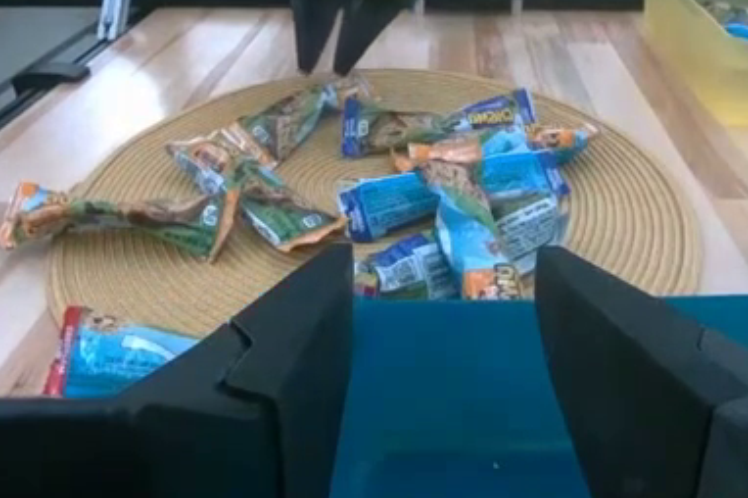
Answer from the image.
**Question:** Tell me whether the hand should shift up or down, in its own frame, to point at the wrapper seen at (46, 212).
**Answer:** Down.

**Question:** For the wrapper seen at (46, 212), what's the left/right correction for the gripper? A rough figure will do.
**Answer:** Left by 20 cm.

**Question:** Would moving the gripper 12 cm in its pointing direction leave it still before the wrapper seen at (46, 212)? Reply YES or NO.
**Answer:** YES.

